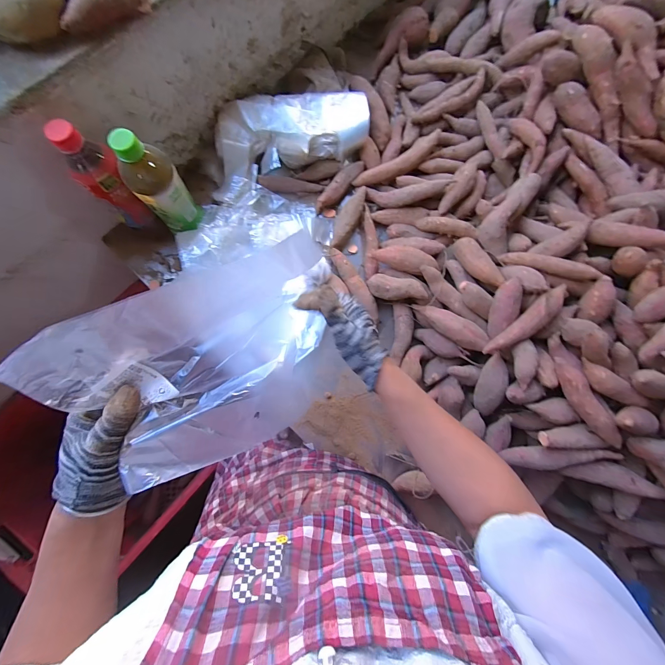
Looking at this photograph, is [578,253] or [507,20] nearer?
[578,253]

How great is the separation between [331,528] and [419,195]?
20.68 inches

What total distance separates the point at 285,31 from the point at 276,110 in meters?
0.148

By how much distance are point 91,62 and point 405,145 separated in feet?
1.634

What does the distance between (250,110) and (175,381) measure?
504 millimetres

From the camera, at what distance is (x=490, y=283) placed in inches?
20.26

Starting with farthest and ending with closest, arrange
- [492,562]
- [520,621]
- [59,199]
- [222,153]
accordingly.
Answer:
1. [222,153]
2. [59,199]
3. [492,562]
4. [520,621]

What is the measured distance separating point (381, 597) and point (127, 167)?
527 millimetres

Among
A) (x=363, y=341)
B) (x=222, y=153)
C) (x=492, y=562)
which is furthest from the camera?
(x=222, y=153)

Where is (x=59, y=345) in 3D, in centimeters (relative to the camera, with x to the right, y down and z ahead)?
(-20.0, 1.0, 22.9)

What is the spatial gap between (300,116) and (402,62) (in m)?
0.288

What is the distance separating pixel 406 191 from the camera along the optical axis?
56.0cm

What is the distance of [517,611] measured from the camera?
0.737ft

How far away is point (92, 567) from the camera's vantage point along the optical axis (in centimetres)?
28.2

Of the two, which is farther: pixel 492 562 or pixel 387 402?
pixel 387 402

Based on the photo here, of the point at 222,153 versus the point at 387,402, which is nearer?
the point at 387,402

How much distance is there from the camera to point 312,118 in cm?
55.1

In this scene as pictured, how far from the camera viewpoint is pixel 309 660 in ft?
0.558

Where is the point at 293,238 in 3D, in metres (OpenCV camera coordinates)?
(-0.040, -0.097, 0.321)

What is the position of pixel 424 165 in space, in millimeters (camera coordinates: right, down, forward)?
(178, -322, 603)

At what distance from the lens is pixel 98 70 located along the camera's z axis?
38.1cm

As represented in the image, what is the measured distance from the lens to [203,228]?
1.739 feet

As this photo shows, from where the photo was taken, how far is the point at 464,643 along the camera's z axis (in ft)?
0.619
